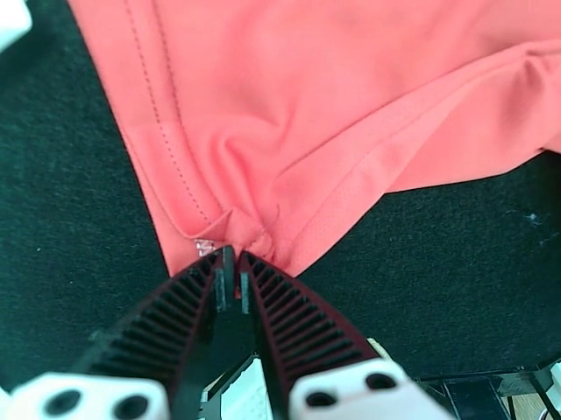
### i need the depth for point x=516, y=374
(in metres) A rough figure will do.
0.26 metres or so.

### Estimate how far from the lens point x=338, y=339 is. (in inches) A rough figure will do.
I'd estimate 4 inches.

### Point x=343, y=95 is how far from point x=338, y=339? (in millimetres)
Approximately 77 millimetres.

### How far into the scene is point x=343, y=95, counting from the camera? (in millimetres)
The depth is 129 millimetres.

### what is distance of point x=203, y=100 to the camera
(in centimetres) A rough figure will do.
About 13 centimetres from the camera.

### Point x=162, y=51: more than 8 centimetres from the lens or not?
yes

